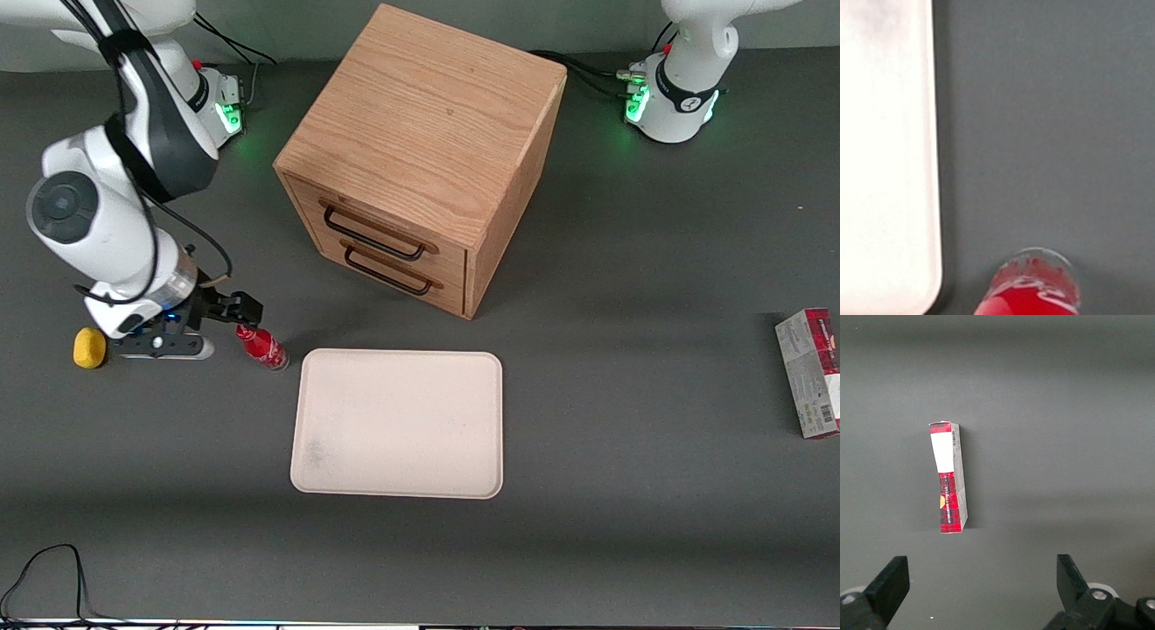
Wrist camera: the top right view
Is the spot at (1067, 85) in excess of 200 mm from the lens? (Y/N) Y
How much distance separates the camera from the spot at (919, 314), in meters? 0.377 m
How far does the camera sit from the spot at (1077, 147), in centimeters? 37.5 cm
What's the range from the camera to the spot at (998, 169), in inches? 14.9 in
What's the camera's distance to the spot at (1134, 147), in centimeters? 37.2 cm
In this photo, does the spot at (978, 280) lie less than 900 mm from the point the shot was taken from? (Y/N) Y
